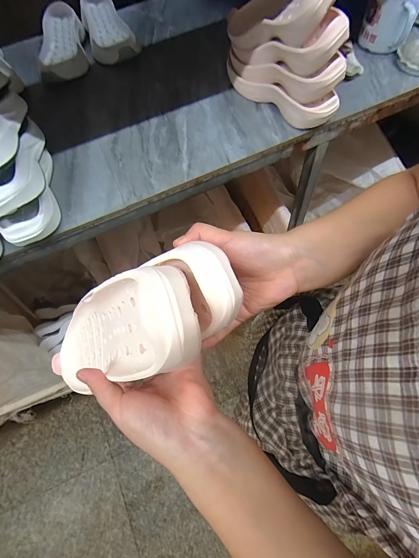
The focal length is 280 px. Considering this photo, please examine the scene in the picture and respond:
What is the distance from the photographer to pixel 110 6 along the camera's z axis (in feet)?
2.484

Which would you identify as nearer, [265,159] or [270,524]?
[270,524]

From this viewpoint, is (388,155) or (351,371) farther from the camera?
(388,155)

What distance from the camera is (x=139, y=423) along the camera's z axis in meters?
0.197

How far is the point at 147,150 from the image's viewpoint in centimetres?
56.1

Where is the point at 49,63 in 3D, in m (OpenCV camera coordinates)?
(-0.365, -0.490, 0.697)

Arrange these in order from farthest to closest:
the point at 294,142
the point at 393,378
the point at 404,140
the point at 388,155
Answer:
the point at 404,140, the point at 388,155, the point at 294,142, the point at 393,378

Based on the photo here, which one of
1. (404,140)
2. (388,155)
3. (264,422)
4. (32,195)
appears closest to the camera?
(264,422)

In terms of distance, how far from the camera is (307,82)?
0.485m

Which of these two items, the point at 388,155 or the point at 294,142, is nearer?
the point at 294,142

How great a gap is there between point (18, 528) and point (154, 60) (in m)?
1.690

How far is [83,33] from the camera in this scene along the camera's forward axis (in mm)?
754

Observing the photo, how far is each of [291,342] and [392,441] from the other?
22.8 centimetres

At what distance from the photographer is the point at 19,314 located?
1.117 m

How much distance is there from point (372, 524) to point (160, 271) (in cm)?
23.6

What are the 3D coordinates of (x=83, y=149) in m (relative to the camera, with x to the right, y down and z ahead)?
(-0.248, -0.252, 0.583)

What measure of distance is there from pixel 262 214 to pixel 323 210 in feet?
1.173

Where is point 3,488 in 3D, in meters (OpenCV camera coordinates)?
(-0.870, 0.891, 1.138)

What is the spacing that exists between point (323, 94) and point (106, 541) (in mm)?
1563

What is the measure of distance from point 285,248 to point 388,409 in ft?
0.447

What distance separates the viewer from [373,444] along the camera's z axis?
15.2 cm

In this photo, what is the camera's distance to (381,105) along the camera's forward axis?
568 millimetres

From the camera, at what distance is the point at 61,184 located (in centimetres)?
55.2
